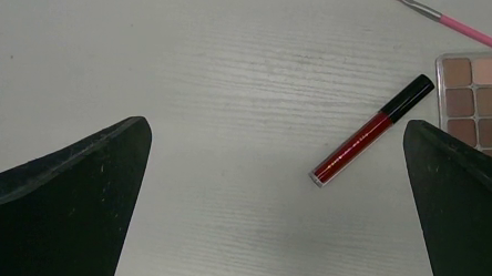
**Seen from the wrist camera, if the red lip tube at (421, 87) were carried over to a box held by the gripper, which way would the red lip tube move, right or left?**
left

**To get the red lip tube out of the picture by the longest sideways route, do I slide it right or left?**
left

